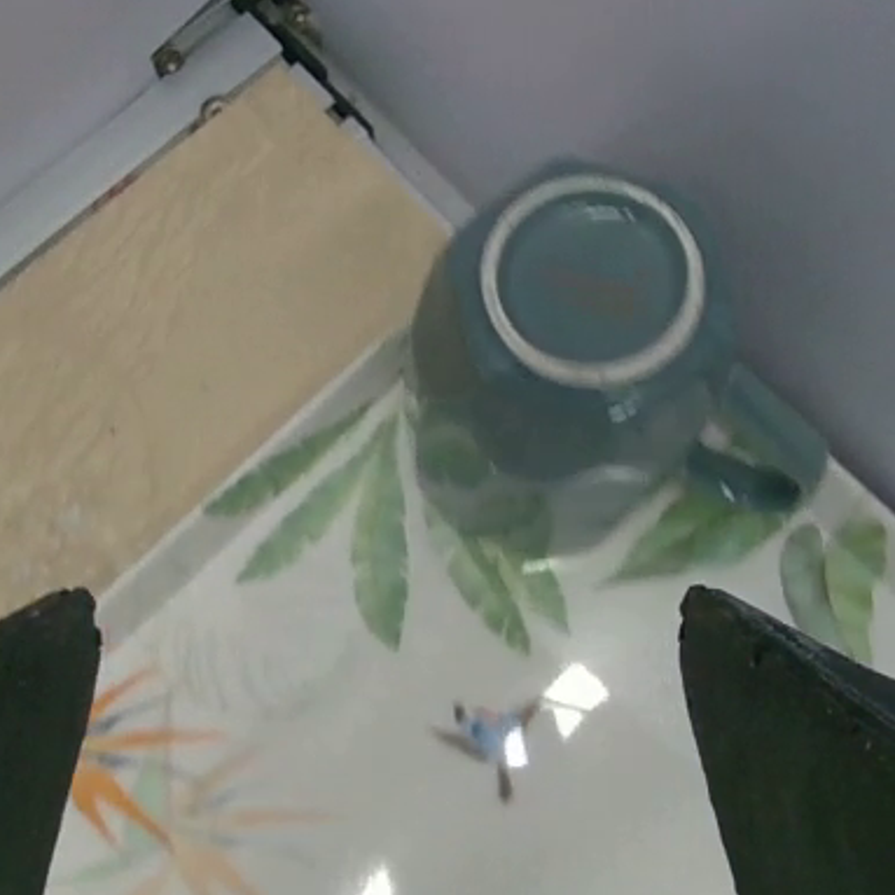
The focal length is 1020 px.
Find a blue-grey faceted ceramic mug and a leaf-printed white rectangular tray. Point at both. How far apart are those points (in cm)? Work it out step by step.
Blue-grey faceted ceramic mug: pixel (573, 370), depth ~ 21.4 cm
Leaf-printed white rectangular tray: pixel (389, 847), depth ~ 30.1 cm
Offset across the image ~ 13.7 cm
Depth offset = 30.1 - 21.4 = 8.7 cm
Distance = sqrt(offset across the image**2 + depth offset**2) = sqrt(13.7**2 + 8.7**2) = 16.2 cm
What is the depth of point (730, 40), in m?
0.247
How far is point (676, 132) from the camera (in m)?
0.289
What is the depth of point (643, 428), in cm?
22.0
